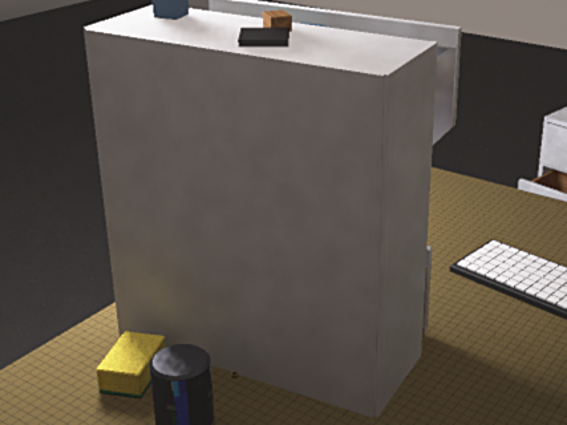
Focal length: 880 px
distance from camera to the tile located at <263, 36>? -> 1.07 m
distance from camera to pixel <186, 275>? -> 1.23 m
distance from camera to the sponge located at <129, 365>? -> 1.22 m
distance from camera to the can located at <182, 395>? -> 1.09 m
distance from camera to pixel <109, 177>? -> 1.23 m
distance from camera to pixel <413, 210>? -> 1.12 m
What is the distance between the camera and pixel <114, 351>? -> 1.25 m
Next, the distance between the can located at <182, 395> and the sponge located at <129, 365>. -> 0.16 m
